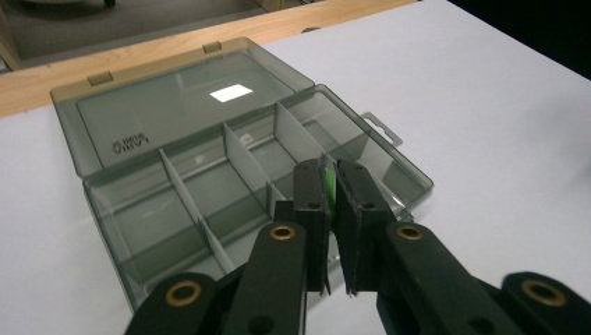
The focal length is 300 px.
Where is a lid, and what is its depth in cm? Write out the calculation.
Position in the image: (138, 108)
Edges: (65, 134), (274, 55)
Span in pixels = sqrt((274 - 65)^2 + (134 - 55)^2) = 223 px
Real span ≈ 20.2 cm
Distance = focal length * real span / span in pixels = 300 * 20.2 / 223 = 27.2 cm
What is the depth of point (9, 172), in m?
0.227
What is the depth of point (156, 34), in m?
1.433
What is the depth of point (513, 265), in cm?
22.9
